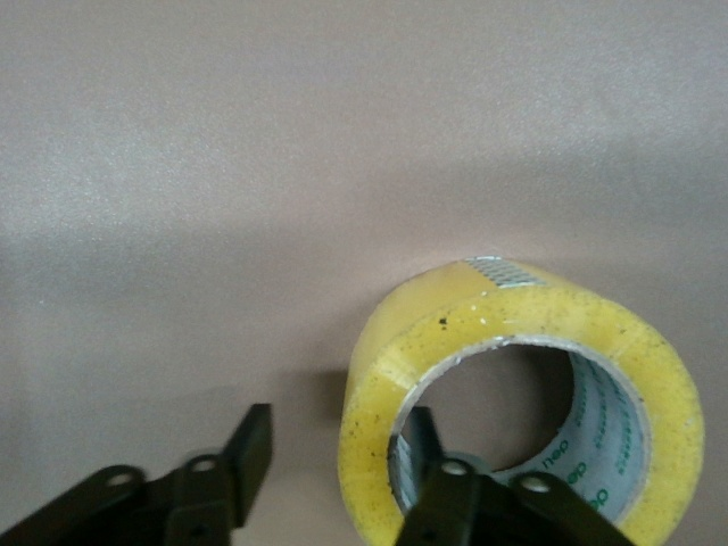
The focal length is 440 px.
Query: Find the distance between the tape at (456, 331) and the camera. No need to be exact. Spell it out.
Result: One hundred twenty millimetres
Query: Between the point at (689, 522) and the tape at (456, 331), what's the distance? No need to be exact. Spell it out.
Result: One hundred fifty-seven millimetres
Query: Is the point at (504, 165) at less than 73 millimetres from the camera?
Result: No
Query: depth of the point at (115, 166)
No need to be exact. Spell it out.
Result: One hundred sixty millimetres
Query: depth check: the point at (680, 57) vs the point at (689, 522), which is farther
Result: The point at (689, 522)
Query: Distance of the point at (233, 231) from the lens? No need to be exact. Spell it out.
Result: One hundred sixty-four millimetres
